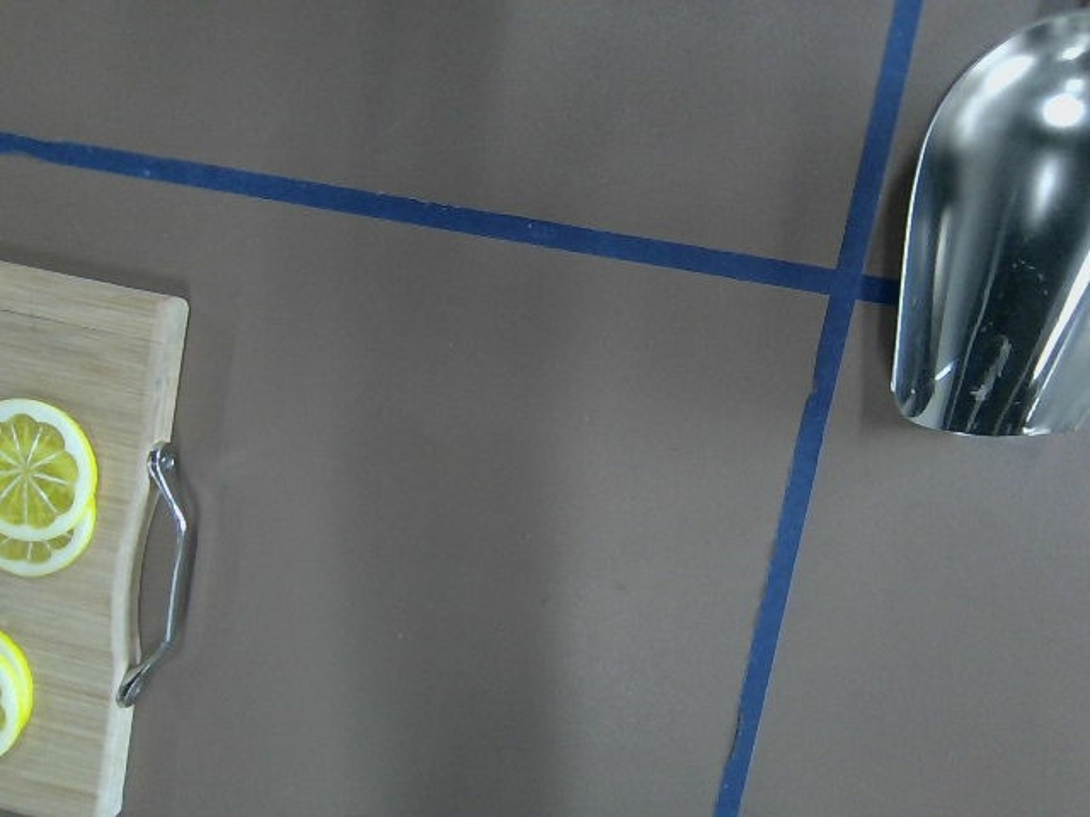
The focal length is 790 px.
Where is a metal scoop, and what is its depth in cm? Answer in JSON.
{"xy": [993, 319], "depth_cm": 28.2}
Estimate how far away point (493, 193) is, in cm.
31.6
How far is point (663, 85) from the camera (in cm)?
30.5
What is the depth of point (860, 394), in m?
0.312
